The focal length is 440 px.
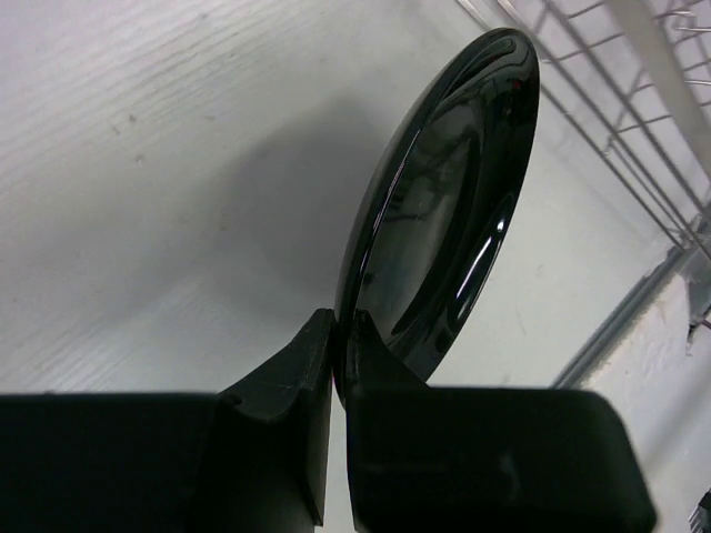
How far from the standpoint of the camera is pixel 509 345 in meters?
0.345

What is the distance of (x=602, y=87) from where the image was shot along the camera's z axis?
12.85 inches

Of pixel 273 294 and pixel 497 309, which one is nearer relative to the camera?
pixel 273 294

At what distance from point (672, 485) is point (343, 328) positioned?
0.745 m

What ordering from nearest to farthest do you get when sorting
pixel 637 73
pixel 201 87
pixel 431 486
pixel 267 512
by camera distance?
pixel 431 486
pixel 267 512
pixel 201 87
pixel 637 73

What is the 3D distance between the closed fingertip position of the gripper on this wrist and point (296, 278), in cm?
8.7

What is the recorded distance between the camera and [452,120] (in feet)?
0.544

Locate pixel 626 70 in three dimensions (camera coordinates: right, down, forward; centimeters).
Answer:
(21.0, -15.8, 33.7)

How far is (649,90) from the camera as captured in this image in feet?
1.178

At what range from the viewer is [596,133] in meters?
0.337

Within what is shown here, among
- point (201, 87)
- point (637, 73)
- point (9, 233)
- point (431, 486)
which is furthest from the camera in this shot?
point (637, 73)

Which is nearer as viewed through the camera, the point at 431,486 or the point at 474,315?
the point at 431,486

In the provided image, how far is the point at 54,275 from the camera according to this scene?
17.3 centimetres

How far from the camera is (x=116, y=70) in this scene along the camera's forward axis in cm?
16.8

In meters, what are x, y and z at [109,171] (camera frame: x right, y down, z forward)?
(-0.101, -0.041, 0.174)

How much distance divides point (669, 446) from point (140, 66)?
0.729 metres

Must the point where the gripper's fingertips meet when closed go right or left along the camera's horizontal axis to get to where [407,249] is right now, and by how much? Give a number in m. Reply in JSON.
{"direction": "right", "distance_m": 0.026}

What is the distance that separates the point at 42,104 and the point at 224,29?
7.7cm

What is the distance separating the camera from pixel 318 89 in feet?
0.697

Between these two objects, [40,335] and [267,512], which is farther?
[40,335]

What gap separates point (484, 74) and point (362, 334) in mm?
105

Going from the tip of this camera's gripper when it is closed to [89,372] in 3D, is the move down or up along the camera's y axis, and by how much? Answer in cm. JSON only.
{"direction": "down", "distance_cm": 2.8}

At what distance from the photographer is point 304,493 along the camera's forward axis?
0.079 meters

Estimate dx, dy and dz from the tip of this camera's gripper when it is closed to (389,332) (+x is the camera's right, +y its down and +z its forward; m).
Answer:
(0.019, 0.010, 0.041)

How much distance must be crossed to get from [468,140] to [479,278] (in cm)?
6.9

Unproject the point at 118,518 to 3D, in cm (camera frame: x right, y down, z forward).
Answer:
(-1.6, 1.6, 2.8)

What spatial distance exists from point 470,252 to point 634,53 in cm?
26.4
